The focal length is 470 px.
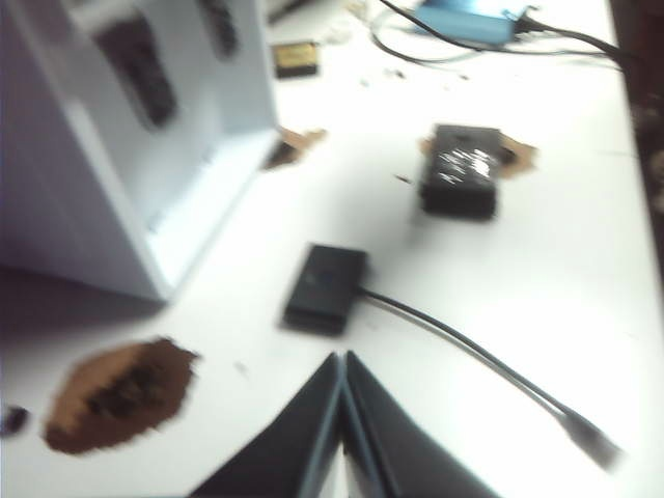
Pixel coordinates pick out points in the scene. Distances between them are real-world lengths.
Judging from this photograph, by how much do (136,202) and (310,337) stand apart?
17.4 cm

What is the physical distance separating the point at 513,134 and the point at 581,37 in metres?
0.251

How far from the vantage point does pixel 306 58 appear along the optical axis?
0.630 m

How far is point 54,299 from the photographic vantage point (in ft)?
1.291

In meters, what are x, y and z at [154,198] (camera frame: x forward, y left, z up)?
(0.395, 0.156, 0.043)

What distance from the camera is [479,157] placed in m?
0.428

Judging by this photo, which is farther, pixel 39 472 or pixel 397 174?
pixel 397 174

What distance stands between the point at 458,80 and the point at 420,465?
595mm

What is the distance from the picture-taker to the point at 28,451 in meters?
0.318

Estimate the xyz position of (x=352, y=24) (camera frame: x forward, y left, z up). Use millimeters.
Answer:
(712, -17, 340)

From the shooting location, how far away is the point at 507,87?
0.563 metres

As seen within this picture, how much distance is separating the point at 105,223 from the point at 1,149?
6.8 centimetres

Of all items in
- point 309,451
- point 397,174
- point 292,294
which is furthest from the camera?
point 397,174

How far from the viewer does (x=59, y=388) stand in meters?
0.344

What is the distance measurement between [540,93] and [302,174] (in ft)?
0.974

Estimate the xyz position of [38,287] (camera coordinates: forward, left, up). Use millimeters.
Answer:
(403, 257, -32)

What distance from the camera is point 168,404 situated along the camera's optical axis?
32.8 centimetres

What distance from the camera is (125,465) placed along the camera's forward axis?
30.8cm

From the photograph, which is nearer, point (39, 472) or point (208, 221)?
point (39, 472)

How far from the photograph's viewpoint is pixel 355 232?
0.412 meters

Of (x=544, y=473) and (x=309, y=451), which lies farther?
(x=544, y=473)

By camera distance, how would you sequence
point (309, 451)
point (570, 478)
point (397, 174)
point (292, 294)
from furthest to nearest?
point (397, 174)
point (292, 294)
point (570, 478)
point (309, 451)

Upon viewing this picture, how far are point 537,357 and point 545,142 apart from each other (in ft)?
0.820
